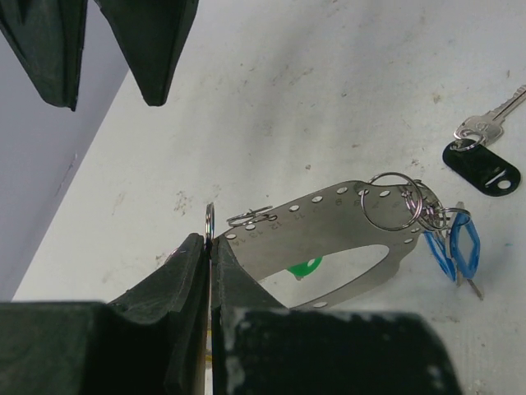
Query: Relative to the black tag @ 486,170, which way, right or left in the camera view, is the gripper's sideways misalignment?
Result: Left.
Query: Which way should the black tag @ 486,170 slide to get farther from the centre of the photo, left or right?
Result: Right.
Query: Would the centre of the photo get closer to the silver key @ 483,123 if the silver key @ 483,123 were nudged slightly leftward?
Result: Yes.
